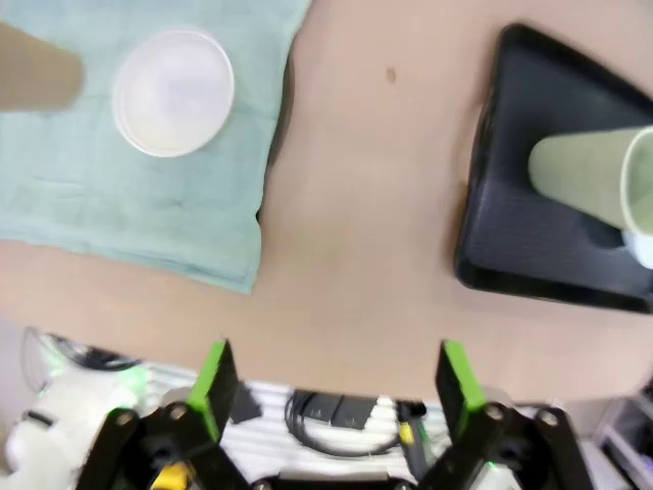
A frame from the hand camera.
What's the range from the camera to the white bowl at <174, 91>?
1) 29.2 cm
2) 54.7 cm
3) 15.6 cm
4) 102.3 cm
1
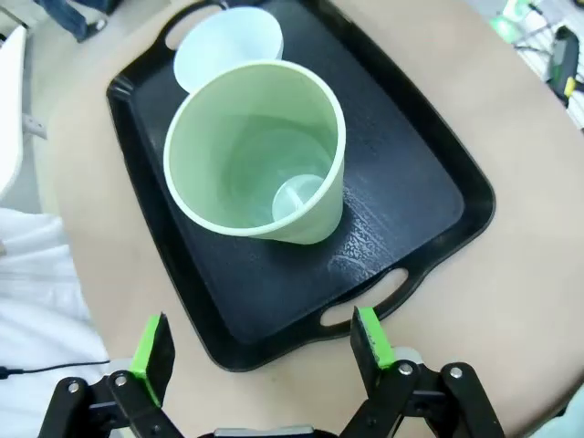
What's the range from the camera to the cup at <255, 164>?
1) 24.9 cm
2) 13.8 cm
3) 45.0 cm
1
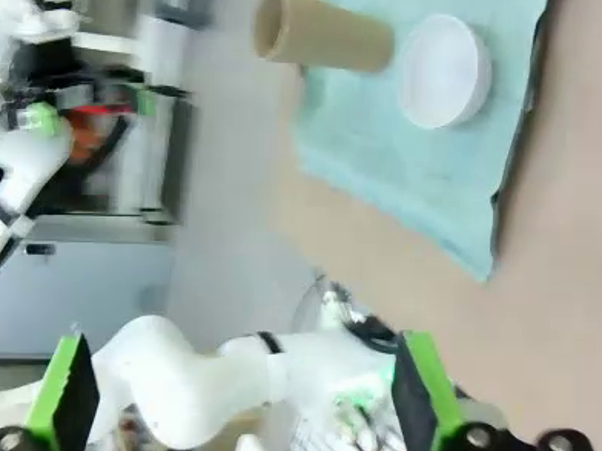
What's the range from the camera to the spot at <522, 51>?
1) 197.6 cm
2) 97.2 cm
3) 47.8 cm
3
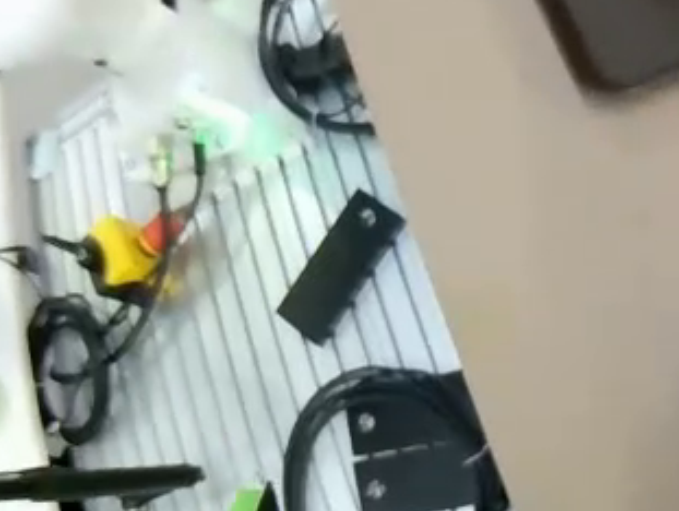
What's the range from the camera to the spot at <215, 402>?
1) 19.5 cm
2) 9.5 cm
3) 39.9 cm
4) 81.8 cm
4
